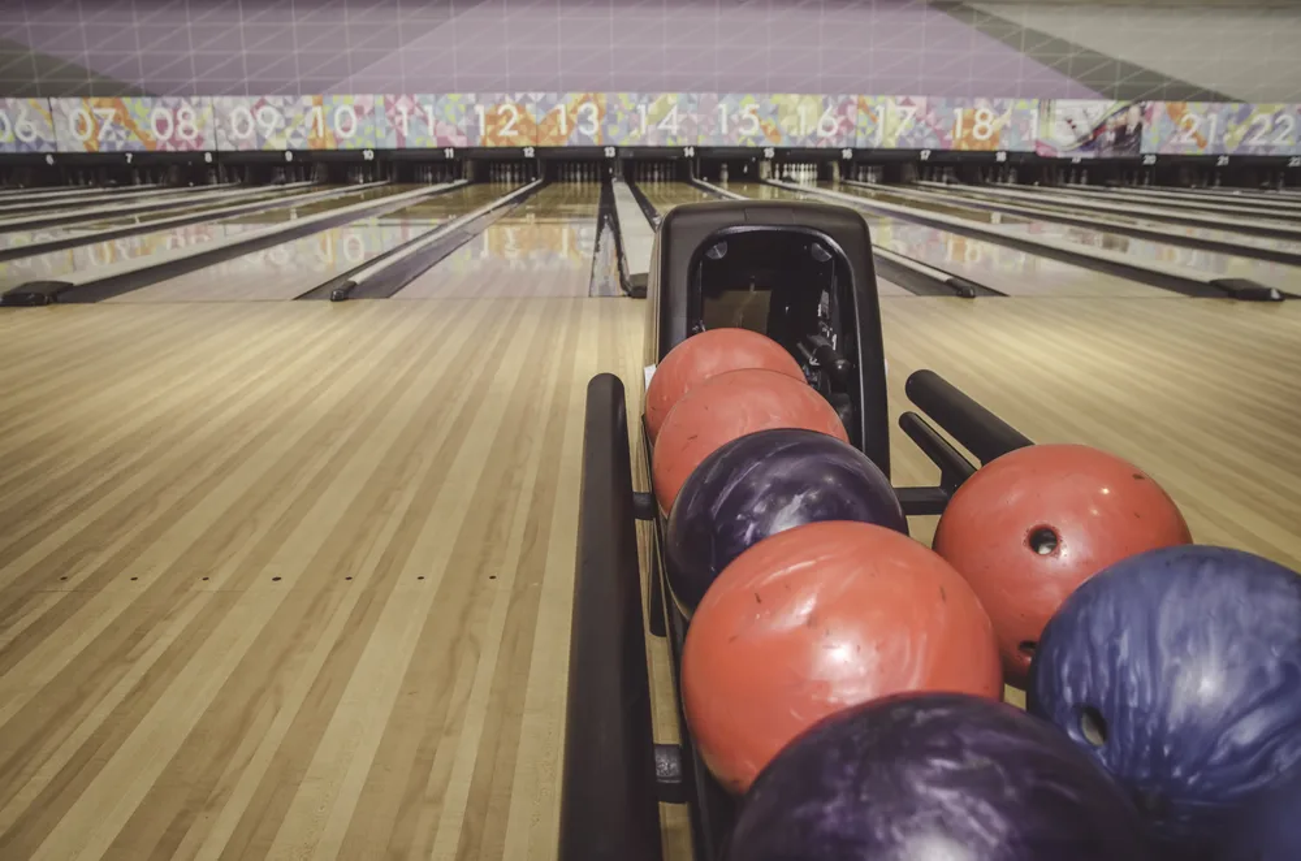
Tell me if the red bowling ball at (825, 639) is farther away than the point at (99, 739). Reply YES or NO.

NO.

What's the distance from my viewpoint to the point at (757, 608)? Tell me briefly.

The depth is 102.9 cm.

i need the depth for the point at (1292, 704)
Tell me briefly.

Maybe 95.9 cm.

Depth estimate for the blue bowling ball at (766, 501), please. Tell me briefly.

Maybe 115.5 cm.

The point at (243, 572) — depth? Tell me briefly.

It's roughly 144.9 cm from the lens.

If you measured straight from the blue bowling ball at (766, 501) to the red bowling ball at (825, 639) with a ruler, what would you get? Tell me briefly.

Around 17.6 cm.

